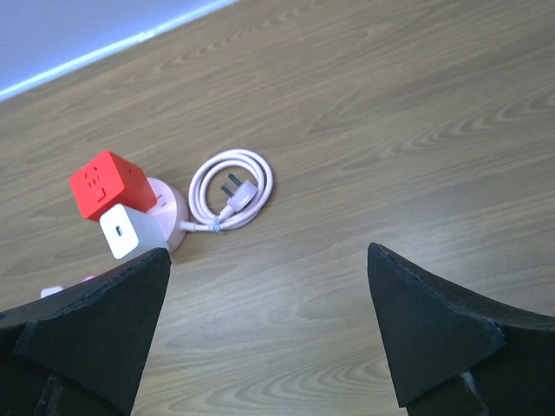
* **point (x=330, y=325) depth estimate:** 35.1 cm
* **point (x=285, y=126) depth estimate:** 42.3 cm
* **point (x=331, y=369) depth estimate:** 34.0 cm
* **point (x=118, y=387) depth estimate:** 10.4 cm
